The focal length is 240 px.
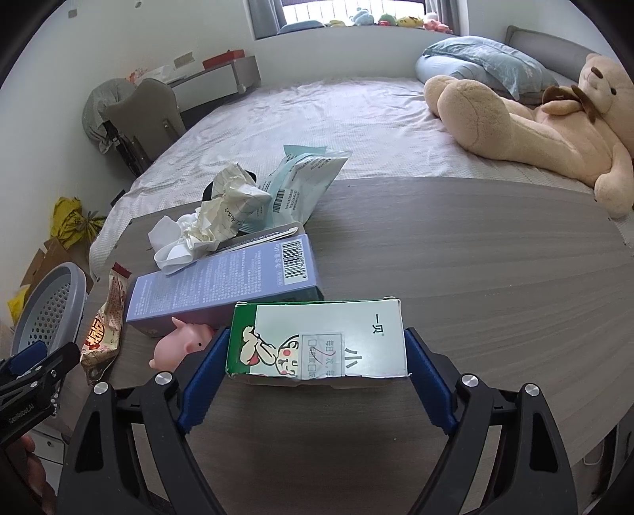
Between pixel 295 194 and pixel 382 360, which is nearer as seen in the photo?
pixel 382 360

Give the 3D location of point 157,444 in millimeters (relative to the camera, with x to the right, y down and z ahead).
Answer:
(-42, 47, 40)

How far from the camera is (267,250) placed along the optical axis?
16.0 cm

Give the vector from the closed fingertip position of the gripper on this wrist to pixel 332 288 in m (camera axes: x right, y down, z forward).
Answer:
(0.010, -0.020, 0.044)

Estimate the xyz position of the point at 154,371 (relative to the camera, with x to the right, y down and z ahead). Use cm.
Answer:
(-12.8, 8.3, 14.6)

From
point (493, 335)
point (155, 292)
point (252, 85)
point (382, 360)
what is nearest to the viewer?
point (382, 360)

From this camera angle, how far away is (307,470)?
9.8 centimetres

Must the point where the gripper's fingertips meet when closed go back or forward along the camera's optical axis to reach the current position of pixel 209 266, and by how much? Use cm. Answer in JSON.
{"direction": "forward", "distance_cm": 3.1}

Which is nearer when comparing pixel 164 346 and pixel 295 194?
pixel 164 346

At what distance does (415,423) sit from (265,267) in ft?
0.43

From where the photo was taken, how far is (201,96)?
1.01 m

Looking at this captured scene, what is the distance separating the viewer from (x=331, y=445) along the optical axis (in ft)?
0.35

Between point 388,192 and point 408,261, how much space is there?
90mm

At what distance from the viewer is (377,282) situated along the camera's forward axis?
0.17m

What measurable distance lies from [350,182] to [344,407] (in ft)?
0.70

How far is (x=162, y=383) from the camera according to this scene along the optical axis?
6.5 centimetres

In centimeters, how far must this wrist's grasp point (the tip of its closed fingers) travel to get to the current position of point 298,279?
3.3

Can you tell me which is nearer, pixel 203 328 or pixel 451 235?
pixel 203 328

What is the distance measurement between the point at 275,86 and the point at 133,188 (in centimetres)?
111.9

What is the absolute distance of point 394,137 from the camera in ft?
1.73

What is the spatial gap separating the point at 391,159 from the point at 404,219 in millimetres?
318

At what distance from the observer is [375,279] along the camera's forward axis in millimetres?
172

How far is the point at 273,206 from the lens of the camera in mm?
198

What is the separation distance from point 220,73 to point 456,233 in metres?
1.38

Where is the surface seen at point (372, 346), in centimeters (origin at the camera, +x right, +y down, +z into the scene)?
(2.3, 3.5, 9.7)

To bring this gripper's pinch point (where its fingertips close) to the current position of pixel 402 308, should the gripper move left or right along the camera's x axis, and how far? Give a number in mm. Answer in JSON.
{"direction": "right", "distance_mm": 56}

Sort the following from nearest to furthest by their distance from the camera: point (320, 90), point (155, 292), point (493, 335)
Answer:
point (493, 335)
point (155, 292)
point (320, 90)
